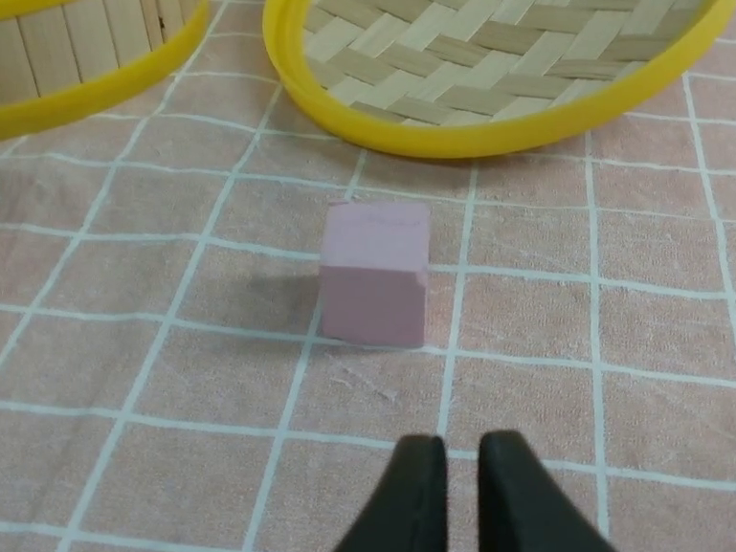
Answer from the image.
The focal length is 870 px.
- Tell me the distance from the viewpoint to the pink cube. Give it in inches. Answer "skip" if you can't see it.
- Roughly 10.7 inches.
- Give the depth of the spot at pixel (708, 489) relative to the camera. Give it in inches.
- Roughly 9.8 inches from the viewpoint.
